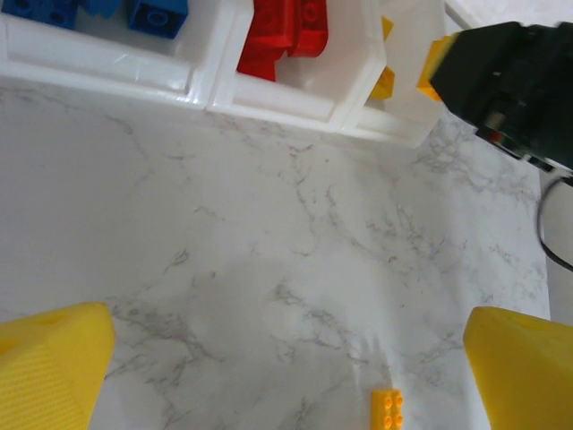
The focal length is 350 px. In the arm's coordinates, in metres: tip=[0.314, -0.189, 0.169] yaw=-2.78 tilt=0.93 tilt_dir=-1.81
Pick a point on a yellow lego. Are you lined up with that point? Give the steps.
Yellow lego: at (387, 402)
Going straight down, the gripper lands at: (137, 300)
Gap right in the picture ~ 0.223 m
Gap up in the picture ~ -0.094 m
Picture right, in the arm's axes = (cos(yaw), sin(yaw)) = (cos(-2.78), sin(-2.78)) = (-0.935, -0.354)
Picture up, in the arm's axes = (-sin(yaw), cos(yaw)) = (0.354, -0.935)
Move = gap right * picture right + gap up * picture up = 0.223 * (-0.935, -0.354) + (-0.094) * (0.354, -0.935) = (-0.242, 0.009) m
Goal = tip + move = (0.314, -0.189) + (-0.242, 0.009) = (0.072, -0.180) m
Distance to move = sqrt((-0.242)**2 + 0.009**2) = 0.242 m
Lined up (within 0.02 m)? 0.242 >= 0.02, so no
